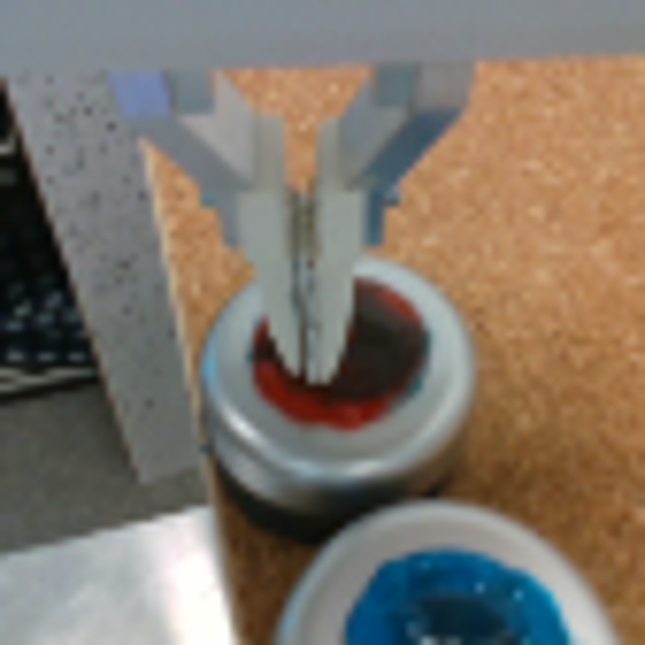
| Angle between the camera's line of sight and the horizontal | 52° |
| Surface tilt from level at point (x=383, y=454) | 35° |
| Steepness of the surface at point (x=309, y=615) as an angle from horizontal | 34° |
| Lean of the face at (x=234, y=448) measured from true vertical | 11° |
